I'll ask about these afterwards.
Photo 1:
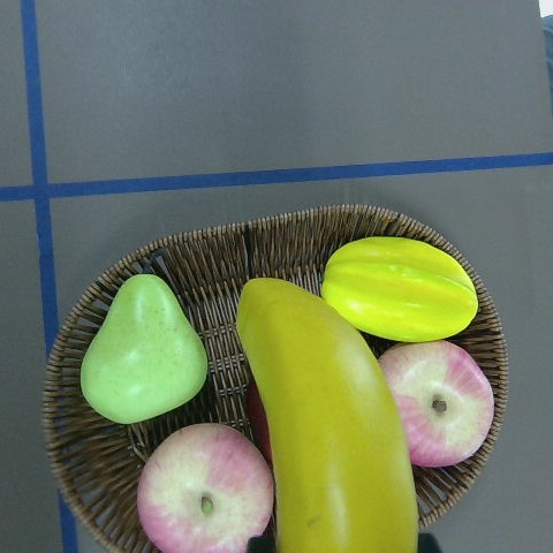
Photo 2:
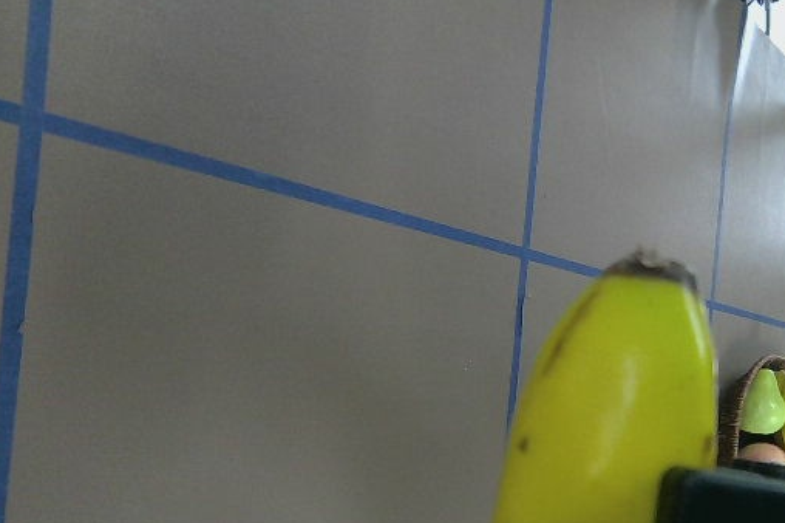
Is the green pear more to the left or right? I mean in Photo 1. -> left
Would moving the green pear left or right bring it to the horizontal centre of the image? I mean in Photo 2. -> left
